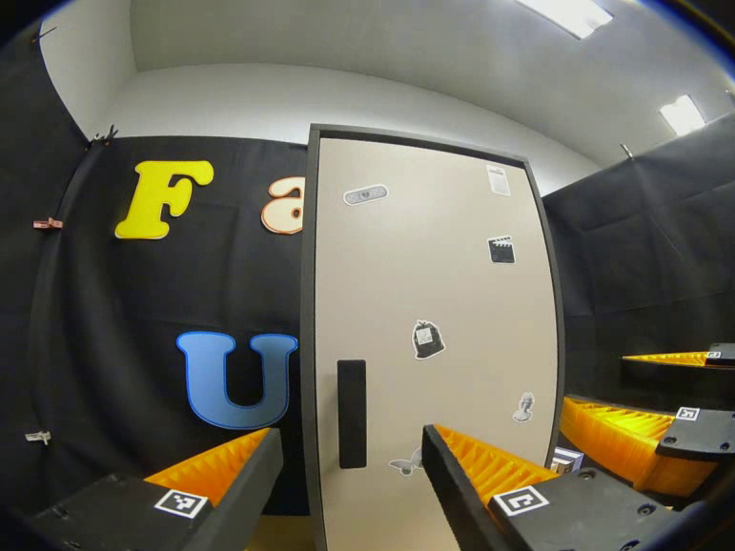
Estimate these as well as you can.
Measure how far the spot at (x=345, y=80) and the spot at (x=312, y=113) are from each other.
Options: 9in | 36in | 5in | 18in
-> 18in
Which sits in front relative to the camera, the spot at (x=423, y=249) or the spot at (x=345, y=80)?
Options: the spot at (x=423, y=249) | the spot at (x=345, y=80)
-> the spot at (x=423, y=249)
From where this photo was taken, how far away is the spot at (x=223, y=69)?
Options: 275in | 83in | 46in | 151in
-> 46in
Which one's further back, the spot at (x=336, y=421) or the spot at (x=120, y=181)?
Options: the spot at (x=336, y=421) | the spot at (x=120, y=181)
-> the spot at (x=120, y=181)
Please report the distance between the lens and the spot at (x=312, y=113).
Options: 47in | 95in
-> 47in
